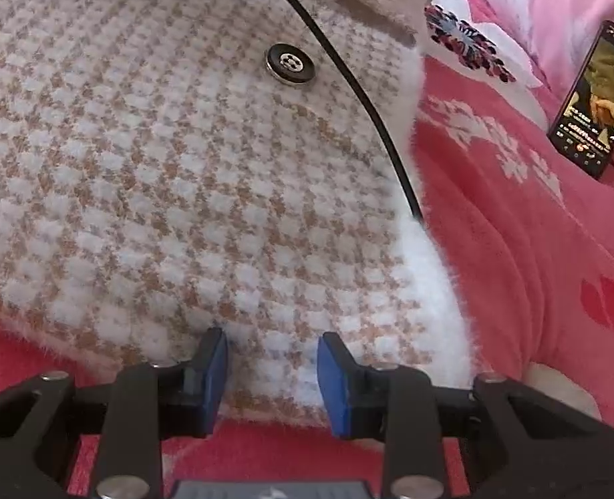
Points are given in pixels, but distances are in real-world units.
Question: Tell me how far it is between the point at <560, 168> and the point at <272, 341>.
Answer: approximately 359 millimeters

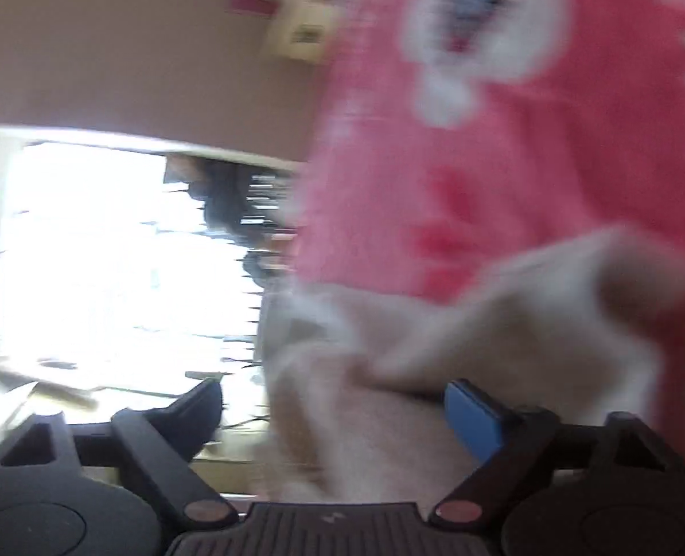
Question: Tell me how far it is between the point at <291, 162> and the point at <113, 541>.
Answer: approximately 1619 millimeters

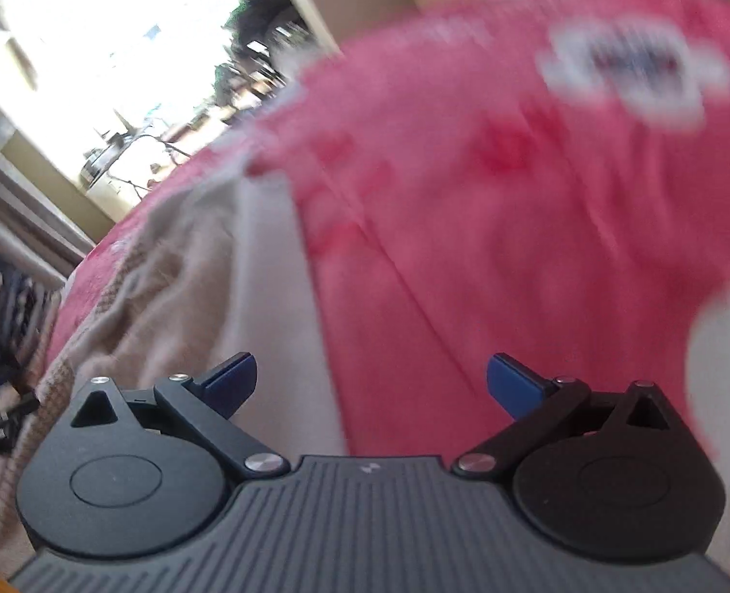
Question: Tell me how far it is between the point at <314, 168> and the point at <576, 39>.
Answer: approximately 354 millimeters

